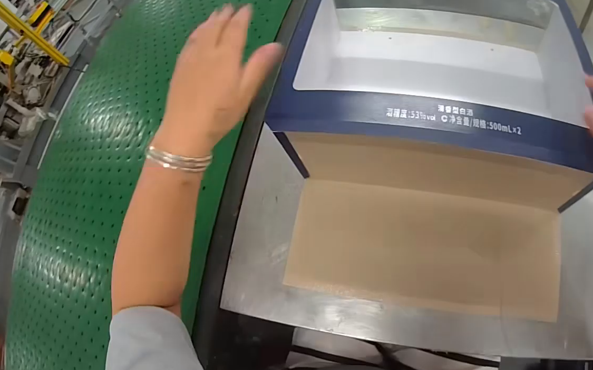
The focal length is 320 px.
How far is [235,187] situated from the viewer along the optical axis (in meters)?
0.516

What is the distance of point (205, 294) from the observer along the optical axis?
1.496ft

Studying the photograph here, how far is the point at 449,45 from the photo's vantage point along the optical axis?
506 millimetres

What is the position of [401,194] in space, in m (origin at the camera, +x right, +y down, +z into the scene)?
(0.146, 0.012, 0.435)

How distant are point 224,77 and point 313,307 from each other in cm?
30.5

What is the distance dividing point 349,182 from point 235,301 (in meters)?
0.240

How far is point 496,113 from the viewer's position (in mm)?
281

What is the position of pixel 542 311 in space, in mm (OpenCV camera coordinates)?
(323, 157, 310)

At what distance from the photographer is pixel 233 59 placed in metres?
0.281

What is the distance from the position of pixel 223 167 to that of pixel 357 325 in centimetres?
32.7

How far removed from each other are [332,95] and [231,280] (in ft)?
0.978

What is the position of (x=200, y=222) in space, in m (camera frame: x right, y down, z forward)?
(-0.156, 0.057, 0.505)

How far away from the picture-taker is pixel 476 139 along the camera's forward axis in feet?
0.940

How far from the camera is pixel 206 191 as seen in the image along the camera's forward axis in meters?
0.522

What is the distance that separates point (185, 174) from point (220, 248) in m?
0.220

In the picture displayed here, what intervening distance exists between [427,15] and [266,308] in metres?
0.644

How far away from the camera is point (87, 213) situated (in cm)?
62.4

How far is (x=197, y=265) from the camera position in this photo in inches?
18.67
